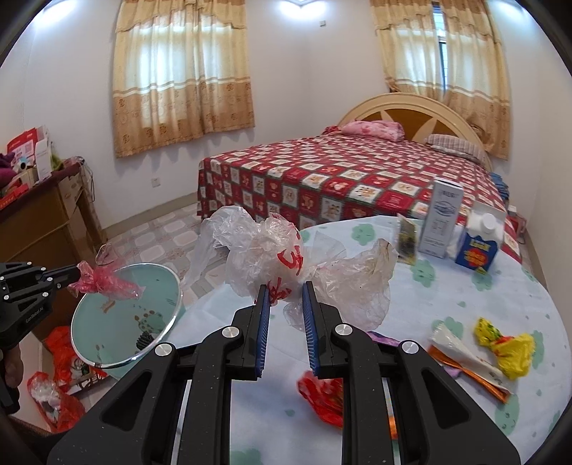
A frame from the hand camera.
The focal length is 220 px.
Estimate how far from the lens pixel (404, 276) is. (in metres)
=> The camera is 0.290 metres from pixel (404, 276).
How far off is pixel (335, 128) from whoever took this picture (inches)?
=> That's 85.3 inches.
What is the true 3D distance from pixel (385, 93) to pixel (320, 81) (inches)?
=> My estimate is 37.4 inches.
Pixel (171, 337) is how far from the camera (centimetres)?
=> About 20.6 centimetres.
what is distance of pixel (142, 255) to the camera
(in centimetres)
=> Maybe 142.3 centimetres.
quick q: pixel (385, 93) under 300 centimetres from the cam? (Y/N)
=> Y
